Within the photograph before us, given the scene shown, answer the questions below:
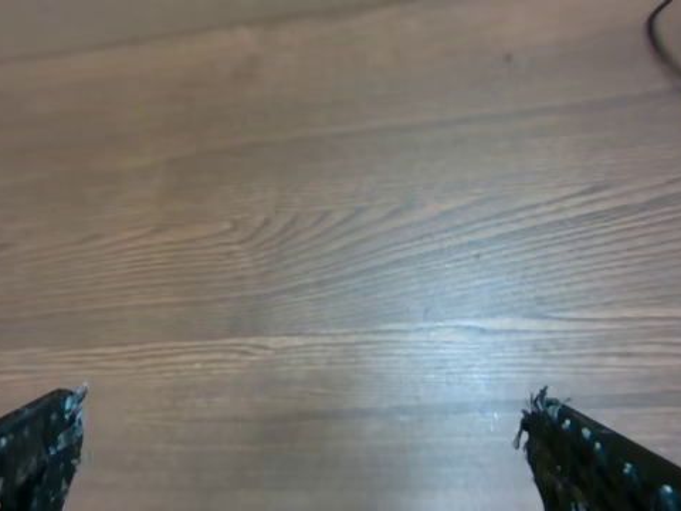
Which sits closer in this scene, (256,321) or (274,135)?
(256,321)

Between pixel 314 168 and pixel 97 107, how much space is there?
0.286 m

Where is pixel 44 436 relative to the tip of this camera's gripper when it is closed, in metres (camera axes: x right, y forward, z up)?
(-0.046, -0.016, 0.001)

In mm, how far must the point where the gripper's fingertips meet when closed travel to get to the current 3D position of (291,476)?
349

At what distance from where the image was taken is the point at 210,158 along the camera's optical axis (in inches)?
19.89

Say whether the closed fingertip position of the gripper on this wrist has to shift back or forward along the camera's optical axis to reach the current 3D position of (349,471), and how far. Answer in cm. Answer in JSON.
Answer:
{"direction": "forward", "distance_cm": 30.6}

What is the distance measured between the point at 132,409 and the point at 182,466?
0.240 feet

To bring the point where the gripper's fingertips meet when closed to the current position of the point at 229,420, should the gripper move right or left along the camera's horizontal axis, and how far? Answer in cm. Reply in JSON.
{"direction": "left", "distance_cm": 9.6}

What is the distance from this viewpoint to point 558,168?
47.1 centimetres

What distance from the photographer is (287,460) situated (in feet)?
1.335

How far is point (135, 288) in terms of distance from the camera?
46.6 cm

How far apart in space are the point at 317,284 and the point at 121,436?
23.6cm

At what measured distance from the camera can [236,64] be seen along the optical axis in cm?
54.1

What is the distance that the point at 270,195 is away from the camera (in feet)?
1.595

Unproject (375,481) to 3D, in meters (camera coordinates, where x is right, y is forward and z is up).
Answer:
(0.029, 0.397, -0.195)

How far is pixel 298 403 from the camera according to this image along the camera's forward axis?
0.421 meters

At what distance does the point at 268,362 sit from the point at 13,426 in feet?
1.208

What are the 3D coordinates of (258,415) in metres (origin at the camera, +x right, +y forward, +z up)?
(-0.076, 0.420, -0.147)

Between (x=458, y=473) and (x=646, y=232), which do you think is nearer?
(x=458, y=473)

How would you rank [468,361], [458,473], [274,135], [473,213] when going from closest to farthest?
[458,473] < [468,361] < [473,213] < [274,135]

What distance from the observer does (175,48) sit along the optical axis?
556 millimetres

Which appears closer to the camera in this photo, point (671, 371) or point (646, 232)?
point (671, 371)

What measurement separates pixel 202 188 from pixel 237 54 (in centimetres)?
17.7

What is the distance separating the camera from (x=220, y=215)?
1.587ft

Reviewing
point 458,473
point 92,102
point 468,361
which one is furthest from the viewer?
point 92,102

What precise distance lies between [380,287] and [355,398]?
106 millimetres

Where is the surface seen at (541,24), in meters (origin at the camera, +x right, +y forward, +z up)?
(0.222, 0.523, 0.256)
